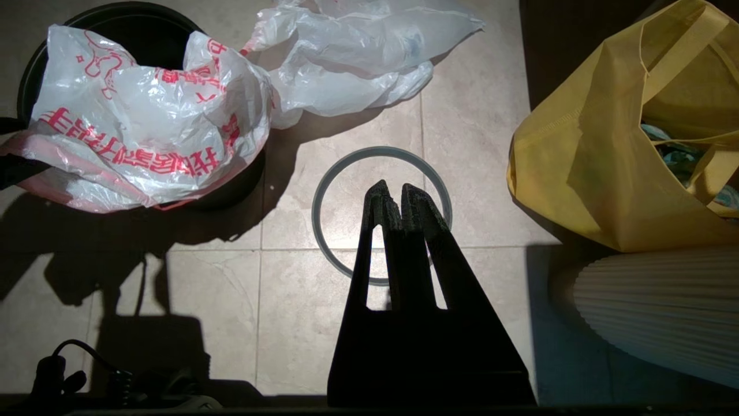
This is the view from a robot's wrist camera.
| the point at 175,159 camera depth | 13 in |
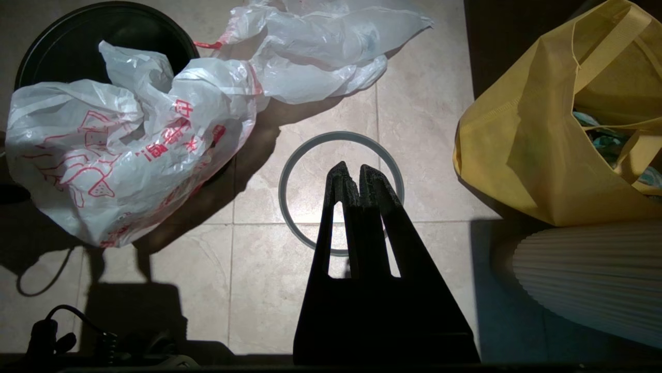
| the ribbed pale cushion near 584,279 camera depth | 15 in |
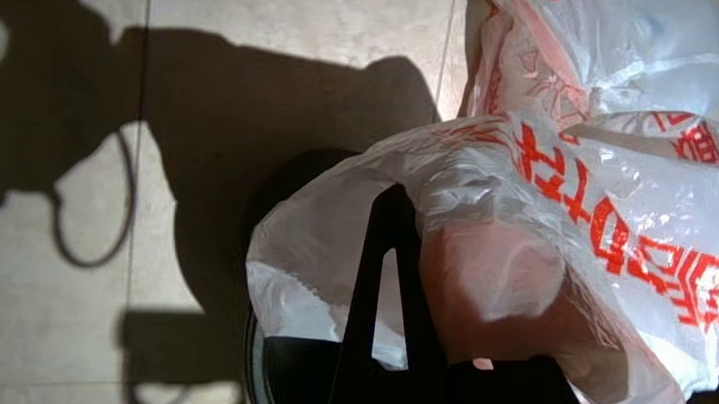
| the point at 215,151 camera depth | 23 in |
